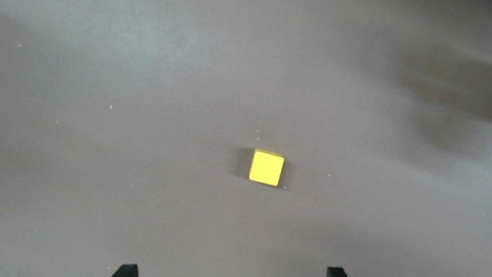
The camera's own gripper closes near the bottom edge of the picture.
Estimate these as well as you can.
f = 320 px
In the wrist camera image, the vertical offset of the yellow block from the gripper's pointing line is 0.6 centimeters up.
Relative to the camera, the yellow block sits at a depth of 53.3 centimeters.
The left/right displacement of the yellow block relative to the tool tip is 3.1 centimeters to the right.
